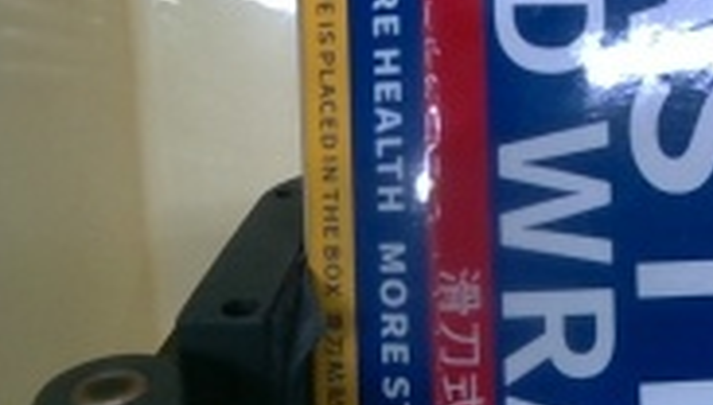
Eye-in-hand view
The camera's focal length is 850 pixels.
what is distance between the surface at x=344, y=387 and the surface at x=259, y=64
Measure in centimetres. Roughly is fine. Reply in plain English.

The straight-line distance between the surface at x=344, y=387 and the surface at x=259, y=64 is 28 cm.

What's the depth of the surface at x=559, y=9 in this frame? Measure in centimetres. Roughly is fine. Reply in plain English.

Looking through the camera, the surface at x=559, y=9 is about 8 cm away.

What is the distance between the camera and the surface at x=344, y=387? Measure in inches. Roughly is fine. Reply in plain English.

The surface at x=344, y=387 sits 3 in from the camera.

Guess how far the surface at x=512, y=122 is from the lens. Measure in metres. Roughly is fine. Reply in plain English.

The range from the camera to the surface at x=512, y=122 is 0.08 m.

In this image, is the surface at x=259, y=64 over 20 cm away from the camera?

Yes.

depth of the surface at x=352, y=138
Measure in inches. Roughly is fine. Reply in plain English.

Relative to the camera, the surface at x=352, y=138 sits at a depth of 3 in.

